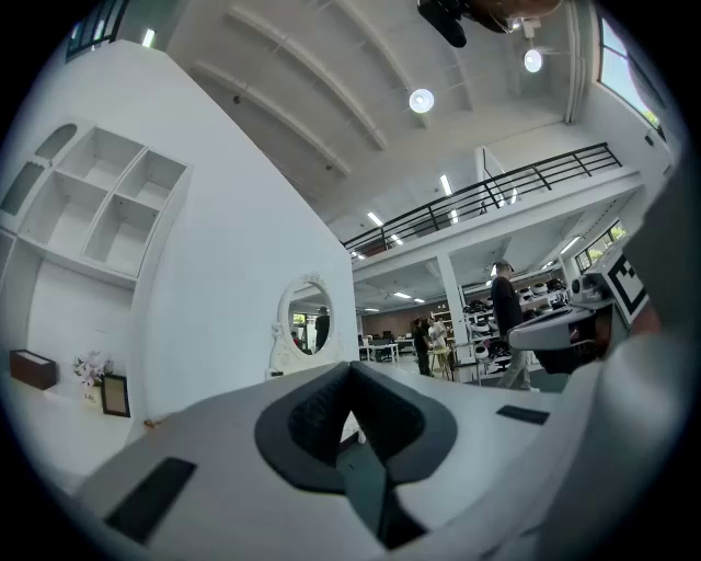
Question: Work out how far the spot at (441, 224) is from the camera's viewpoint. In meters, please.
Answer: The spot at (441, 224) sits about 3.368 m away.

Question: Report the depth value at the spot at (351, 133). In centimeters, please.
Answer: That's 379.9 cm.

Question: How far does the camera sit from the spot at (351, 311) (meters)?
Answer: It's about 1.710 m away.

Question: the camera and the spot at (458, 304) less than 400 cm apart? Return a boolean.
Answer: true

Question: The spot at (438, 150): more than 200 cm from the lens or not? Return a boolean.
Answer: true

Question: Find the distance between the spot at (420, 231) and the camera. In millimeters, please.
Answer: The camera is 3434 mm from the spot at (420, 231).

